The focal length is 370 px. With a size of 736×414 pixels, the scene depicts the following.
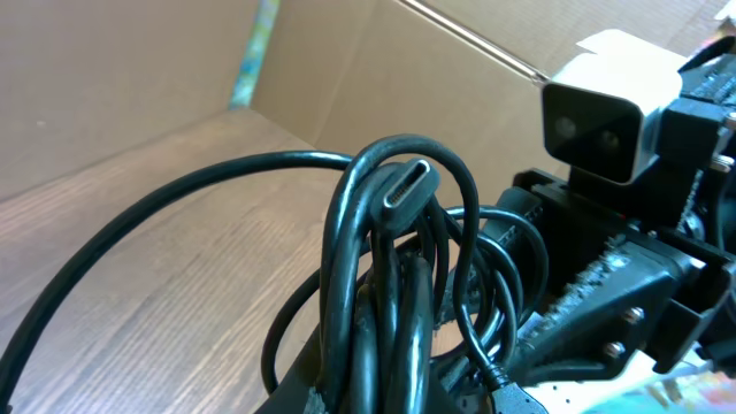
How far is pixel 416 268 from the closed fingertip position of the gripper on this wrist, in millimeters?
25

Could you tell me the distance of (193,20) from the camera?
690mm

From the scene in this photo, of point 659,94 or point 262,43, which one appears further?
point 262,43

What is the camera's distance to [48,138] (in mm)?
553

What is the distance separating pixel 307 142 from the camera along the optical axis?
103.8cm

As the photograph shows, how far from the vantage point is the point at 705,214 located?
0.17m

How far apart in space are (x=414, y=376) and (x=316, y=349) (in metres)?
0.02

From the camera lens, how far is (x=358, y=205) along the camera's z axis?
3.19 inches

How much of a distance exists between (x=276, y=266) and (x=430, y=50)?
575mm

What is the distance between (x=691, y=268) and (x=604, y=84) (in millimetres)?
79

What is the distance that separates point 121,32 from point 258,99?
0.47 meters

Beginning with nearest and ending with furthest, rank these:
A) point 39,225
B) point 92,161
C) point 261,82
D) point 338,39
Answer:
point 39,225 → point 92,161 → point 338,39 → point 261,82

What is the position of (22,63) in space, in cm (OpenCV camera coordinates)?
(-43.4, -18.0, 46.4)

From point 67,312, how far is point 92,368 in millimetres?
86

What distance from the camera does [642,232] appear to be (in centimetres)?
16.0

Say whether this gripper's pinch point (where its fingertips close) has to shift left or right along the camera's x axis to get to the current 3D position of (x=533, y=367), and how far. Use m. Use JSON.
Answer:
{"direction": "right", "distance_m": 0.063}

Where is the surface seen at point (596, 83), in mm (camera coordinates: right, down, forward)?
(84, -46, 138)

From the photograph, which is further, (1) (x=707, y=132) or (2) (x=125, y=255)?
(2) (x=125, y=255)

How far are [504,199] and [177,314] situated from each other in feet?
1.67

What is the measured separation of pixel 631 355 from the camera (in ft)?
0.49

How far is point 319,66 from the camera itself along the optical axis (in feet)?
3.06

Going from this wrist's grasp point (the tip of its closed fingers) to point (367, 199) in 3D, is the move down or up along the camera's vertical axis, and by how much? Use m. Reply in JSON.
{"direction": "up", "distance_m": 0.035}

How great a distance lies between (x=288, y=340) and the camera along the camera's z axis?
0.57 meters

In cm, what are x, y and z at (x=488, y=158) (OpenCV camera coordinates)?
(29.0, -12.0, 91.1)

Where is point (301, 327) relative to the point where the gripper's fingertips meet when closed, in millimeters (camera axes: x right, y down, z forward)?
(-108, 160, 508)

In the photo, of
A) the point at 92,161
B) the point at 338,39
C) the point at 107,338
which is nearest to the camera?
the point at 107,338

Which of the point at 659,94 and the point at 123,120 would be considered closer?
the point at 659,94
